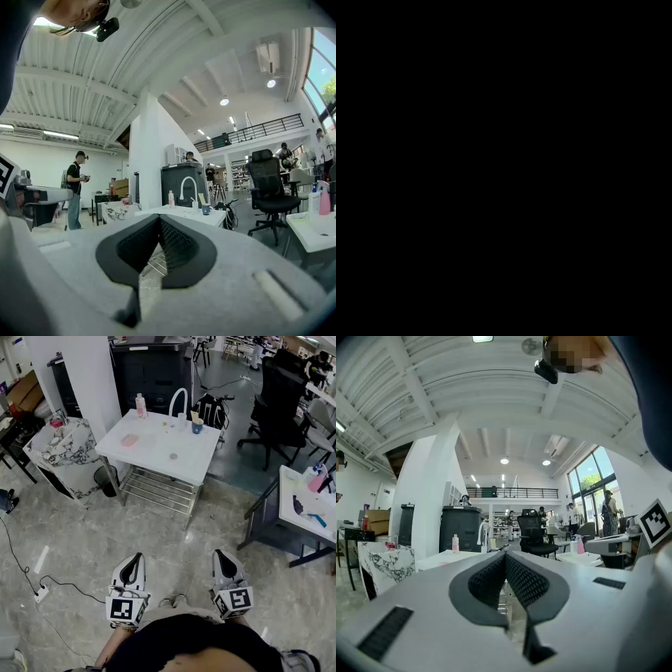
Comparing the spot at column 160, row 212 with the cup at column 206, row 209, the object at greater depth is the spot at column 160, row 212.
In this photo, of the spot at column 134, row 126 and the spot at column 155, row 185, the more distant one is the spot at column 134, row 126.
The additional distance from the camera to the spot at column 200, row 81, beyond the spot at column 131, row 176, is 2.19 metres.
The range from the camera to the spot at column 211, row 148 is 6.18 metres.
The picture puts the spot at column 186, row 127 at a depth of 6.90 metres.
